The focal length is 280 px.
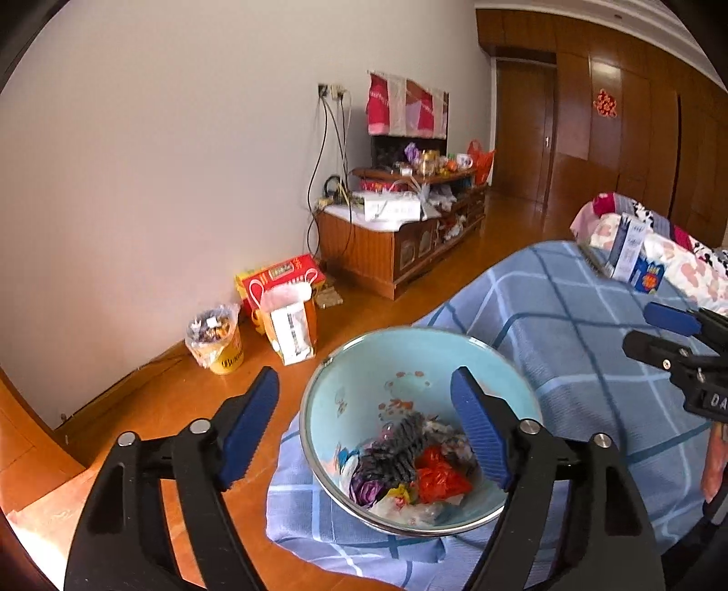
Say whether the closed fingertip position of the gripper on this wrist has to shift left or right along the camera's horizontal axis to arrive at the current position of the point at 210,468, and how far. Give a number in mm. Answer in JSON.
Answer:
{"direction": "left", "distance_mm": 43}

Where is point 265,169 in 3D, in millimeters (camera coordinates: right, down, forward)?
(-447, -585, 1117)

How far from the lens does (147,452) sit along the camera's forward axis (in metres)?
0.061

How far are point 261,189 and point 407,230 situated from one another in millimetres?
702

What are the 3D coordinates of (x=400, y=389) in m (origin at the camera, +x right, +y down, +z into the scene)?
(0.049, 0.122, 0.365)

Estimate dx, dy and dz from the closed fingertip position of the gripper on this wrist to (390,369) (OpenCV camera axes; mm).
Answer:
(32, 53, 213)

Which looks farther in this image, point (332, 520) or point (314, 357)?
point (314, 357)

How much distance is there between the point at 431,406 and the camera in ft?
1.204

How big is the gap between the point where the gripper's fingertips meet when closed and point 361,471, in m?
0.148

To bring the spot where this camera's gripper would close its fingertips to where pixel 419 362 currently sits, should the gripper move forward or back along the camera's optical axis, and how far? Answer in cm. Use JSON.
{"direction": "forward", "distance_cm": 20.8}

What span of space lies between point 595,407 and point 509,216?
3.089m

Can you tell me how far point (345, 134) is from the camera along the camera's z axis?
1.369m

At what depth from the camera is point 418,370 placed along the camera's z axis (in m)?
0.347

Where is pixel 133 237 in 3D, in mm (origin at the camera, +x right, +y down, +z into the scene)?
(-861, -228, 762)

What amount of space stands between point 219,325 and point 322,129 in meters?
1.073

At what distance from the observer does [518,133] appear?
9.856 feet

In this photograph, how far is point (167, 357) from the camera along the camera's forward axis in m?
0.993

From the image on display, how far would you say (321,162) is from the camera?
133.4 centimetres

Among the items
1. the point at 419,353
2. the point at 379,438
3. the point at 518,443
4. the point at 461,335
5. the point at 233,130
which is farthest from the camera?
the point at 233,130

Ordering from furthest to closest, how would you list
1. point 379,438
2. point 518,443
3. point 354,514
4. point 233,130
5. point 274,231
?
point 274,231 → point 233,130 → point 379,438 → point 354,514 → point 518,443

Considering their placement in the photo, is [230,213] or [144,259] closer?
[144,259]

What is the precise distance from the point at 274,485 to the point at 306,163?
134.4 centimetres

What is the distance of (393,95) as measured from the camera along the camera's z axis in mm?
1245

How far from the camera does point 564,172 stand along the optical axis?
2.493 meters

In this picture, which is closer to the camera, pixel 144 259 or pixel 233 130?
pixel 144 259

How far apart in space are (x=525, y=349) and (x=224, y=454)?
30.5cm

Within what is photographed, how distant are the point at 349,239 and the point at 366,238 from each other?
0.346 ft
